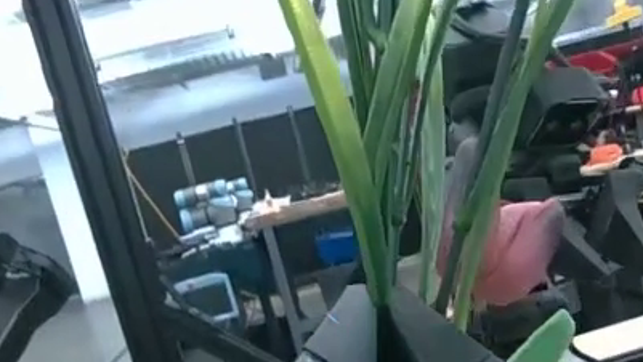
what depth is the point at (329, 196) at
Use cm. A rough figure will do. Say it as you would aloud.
Two hundred forty-five centimetres.
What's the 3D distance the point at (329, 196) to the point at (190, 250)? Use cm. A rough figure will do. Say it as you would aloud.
Seventy-one centimetres.
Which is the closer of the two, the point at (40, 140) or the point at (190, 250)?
The point at (190, 250).
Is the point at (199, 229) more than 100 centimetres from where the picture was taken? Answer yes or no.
Yes.
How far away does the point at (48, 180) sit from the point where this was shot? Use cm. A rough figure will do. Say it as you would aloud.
Four hundred forty-nine centimetres.
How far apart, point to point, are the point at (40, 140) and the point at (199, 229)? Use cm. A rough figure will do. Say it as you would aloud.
Two hundred seventy-two centimetres.
